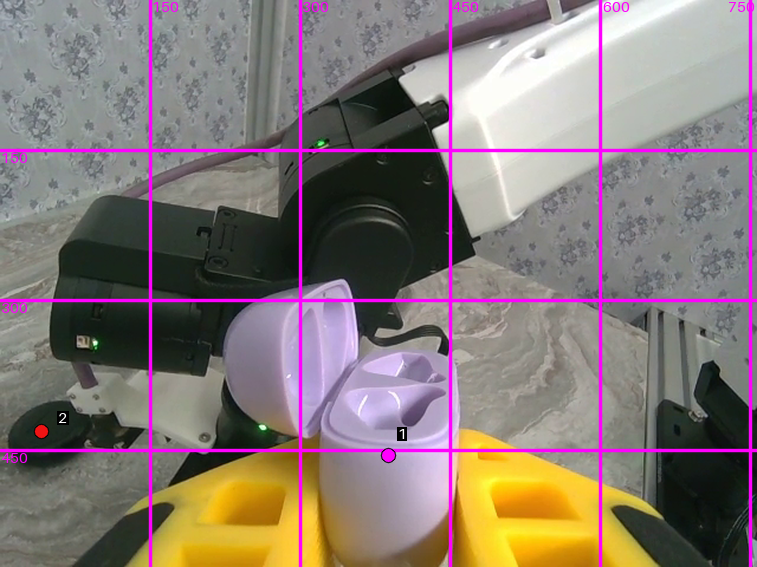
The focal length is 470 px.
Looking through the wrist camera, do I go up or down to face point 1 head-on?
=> The gripper, to aim squarely at point 1, must move in the image up.
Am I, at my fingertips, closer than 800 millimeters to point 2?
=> yep
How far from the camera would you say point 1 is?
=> The camera's distance to point 1 comes out to 60 millimeters.
